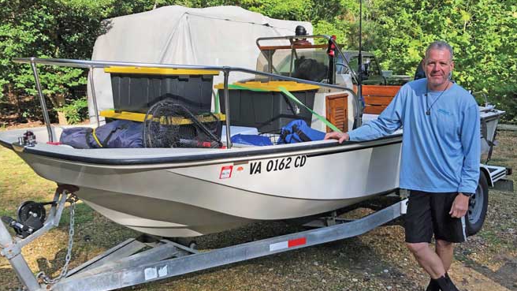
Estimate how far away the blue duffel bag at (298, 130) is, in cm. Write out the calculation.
Edge pixels: (278, 138), (325, 133)
Physical span ≈ 34.7 cm
Apparent span = √((325 − 278)² + (138 − 133)²) = 47 px
Focal length ≈ 490 px
Depth = focal length × physical span / apparent span = 490 × 34.7 / 47 = 361.8 cm
